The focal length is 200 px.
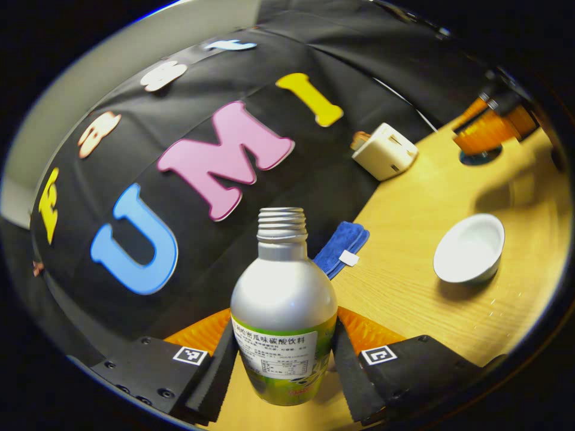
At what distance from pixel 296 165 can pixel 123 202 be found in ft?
1.933

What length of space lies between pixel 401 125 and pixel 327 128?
1.137ft

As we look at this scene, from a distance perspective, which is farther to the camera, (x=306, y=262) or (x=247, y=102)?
(x=247, y=102)

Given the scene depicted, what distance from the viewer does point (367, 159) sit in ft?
2.100

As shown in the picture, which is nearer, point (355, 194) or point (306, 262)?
point (306, 262)

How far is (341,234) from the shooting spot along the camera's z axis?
0.598m

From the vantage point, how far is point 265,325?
0.077 m

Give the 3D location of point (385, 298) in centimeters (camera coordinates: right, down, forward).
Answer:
(16.0, 15.2, 25.4)

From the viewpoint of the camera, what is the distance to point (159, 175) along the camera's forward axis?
1.573 ft

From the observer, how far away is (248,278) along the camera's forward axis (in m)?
0.095

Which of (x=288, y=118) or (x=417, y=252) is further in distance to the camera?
(x=288, y=118)

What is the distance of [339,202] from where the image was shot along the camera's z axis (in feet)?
2.124

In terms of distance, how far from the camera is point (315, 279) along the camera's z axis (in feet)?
0.308

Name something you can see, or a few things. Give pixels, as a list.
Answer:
- lid [480, 156]
- silver water bottle [284, 287]
- white teacup [468, 249]

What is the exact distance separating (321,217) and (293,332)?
0.562 metres

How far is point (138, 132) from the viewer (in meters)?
0.492

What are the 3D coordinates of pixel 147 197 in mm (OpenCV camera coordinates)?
(-424, -66, 467)

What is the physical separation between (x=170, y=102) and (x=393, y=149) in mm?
873
